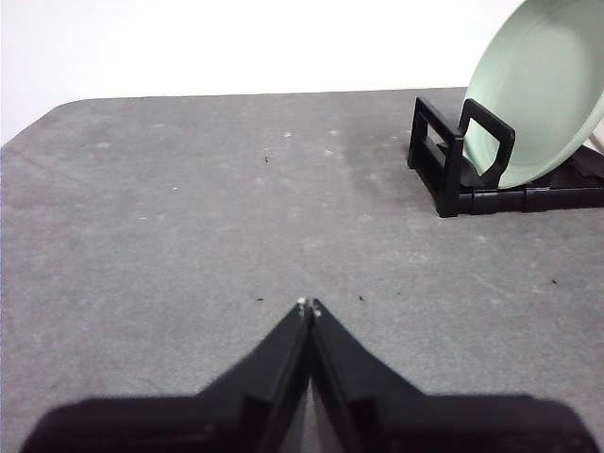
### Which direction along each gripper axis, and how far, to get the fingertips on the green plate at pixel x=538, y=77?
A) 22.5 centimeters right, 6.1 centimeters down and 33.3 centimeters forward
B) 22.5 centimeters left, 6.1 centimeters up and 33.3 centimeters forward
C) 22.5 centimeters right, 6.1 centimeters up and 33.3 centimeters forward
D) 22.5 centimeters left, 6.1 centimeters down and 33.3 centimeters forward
C

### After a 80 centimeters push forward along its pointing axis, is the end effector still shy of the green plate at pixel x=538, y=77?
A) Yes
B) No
B

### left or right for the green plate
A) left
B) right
B

